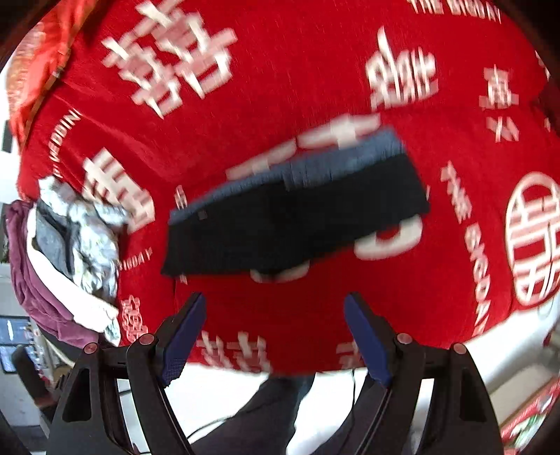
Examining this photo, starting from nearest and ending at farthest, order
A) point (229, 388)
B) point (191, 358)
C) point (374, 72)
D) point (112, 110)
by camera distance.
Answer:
point (374, 72) → point (112, 110) → point (191, 358) → point (229, 388)

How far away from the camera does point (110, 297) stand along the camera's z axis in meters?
0.595

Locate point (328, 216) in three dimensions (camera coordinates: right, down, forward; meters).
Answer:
(0.086, -0.035, 0.337)

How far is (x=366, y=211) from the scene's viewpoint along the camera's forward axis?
0.316 metres

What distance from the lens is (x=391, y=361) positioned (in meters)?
0.063

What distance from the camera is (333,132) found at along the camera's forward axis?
1.297 feet

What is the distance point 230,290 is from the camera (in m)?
0.426

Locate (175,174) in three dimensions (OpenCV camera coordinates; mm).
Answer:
(-273, -176, 532)

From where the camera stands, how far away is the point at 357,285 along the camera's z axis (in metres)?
0.326

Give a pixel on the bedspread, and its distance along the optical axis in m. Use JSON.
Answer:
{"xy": [315, 88], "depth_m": 0.311}

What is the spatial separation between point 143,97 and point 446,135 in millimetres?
641

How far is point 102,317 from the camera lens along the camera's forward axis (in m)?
0.553

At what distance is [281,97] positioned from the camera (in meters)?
0.331

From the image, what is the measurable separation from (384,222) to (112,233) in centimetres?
75.4

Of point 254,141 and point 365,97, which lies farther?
point 254,141

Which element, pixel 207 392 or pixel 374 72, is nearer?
pixel 374 72

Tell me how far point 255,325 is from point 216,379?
922mm

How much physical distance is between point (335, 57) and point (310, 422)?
129.1 cm
